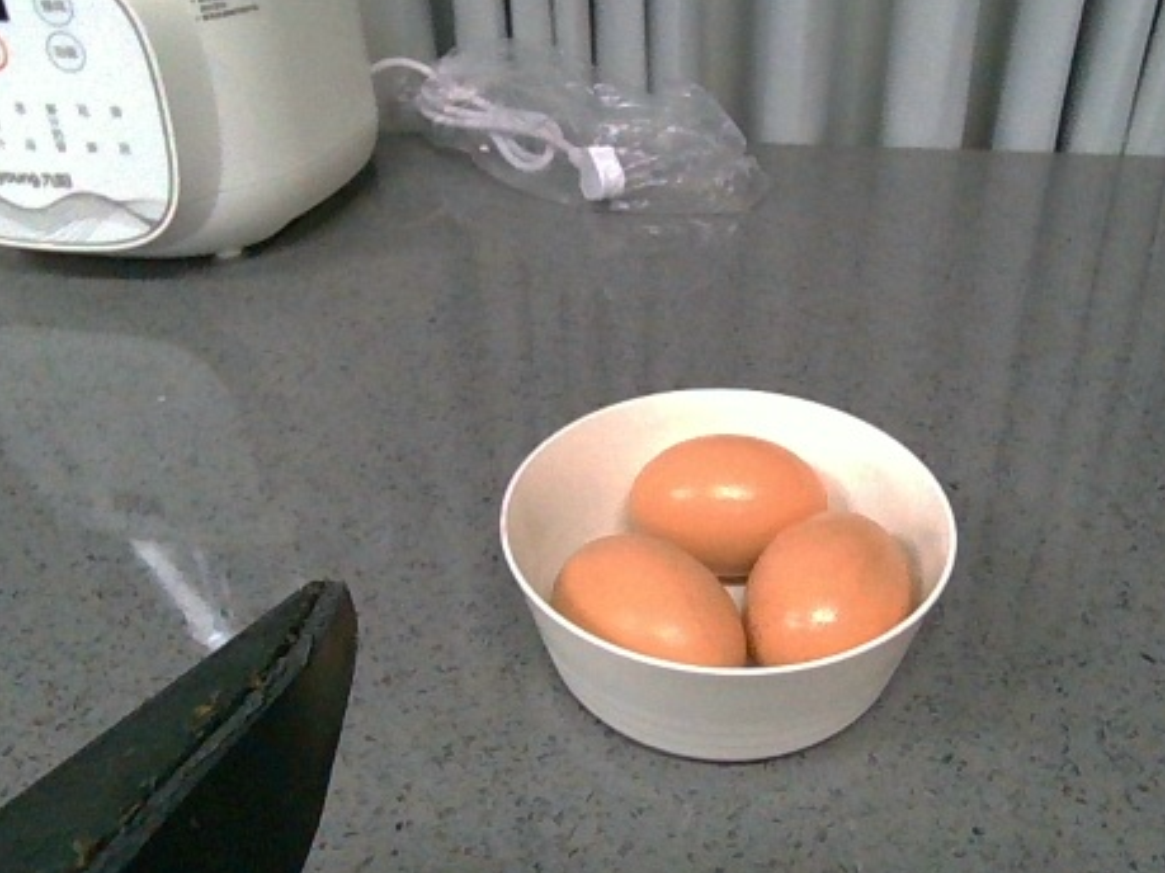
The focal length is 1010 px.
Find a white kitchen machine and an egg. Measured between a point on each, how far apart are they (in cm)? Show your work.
White kitchen machine: at (110, 49), depth ≈ 42.6 cm
Egg: at (831, 584), depth ≈ 24.6 cm
Difference across the image ≈ 33.7 cm
Depth difference = 42.6 − 24.6 = 18.0 cm
Total distance = √(difference across the image² + depth difference²) = √(33.7² + 18.0²) = 38.2 cm
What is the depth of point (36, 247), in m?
0.48
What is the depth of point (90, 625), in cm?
29.0
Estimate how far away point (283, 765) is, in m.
0.09
